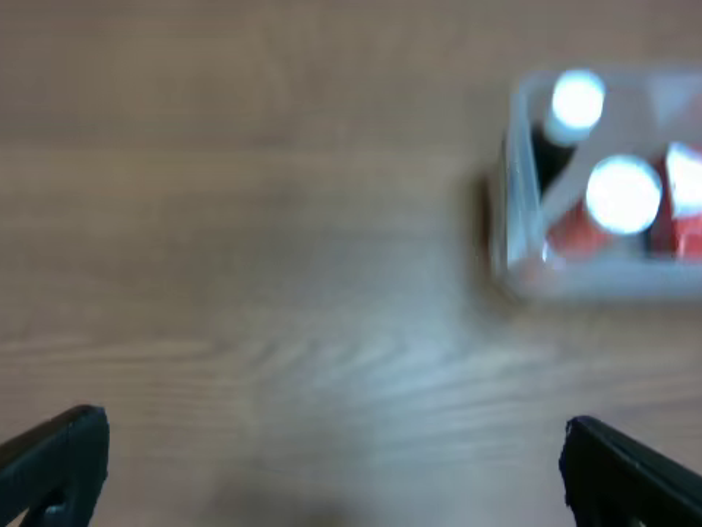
Depth estimate for pixel (446, 417), please. Measure in m. Round it.
roughly 0.33m

how far away is pixel (455, 415) from the camera in this shot
Measure in m. Round it.
roughly 0.33m

As seen in the photo, which lies farther from the camera: pixel (395, 125) or pixel (645, 212)?
pixel (395, 125)

